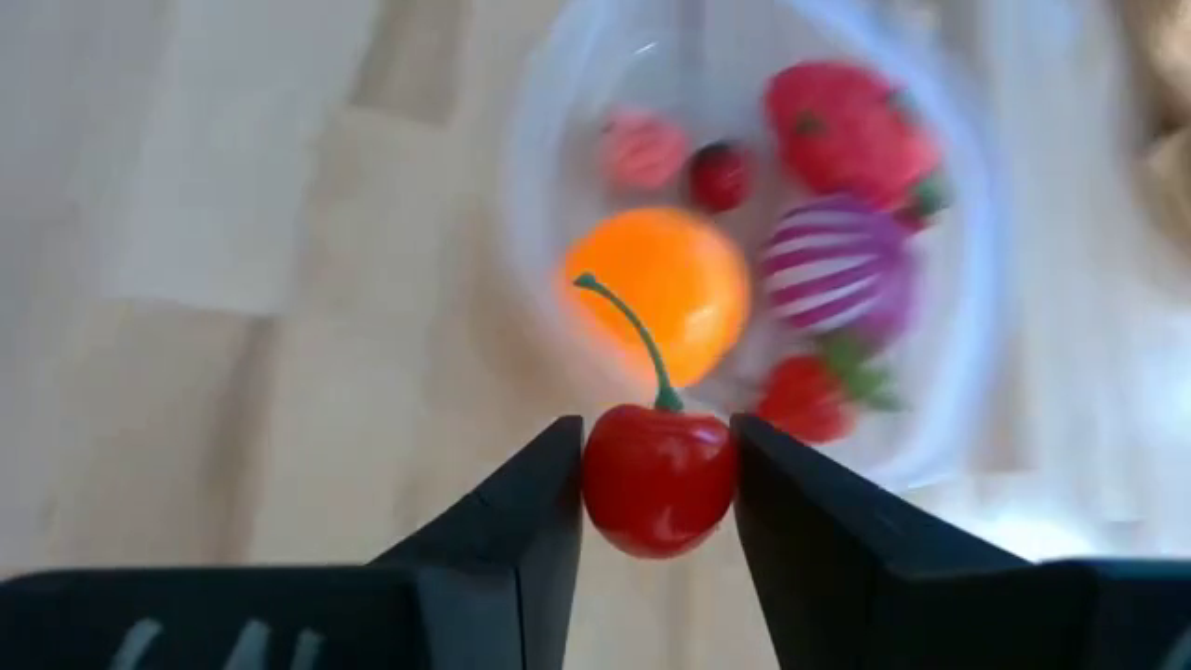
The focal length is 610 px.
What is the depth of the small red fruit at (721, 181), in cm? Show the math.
True size ≈ 2.4 cm
Edge pixels: (721, 142), (721, 211)
Apparent size = 211 − 142 = 69 px
Distance = focal length × true size / apparent size = 610 × 2.4 / 69 = 21.2 cm
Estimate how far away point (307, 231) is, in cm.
17.3
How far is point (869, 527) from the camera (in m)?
0.07
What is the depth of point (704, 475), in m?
0.09
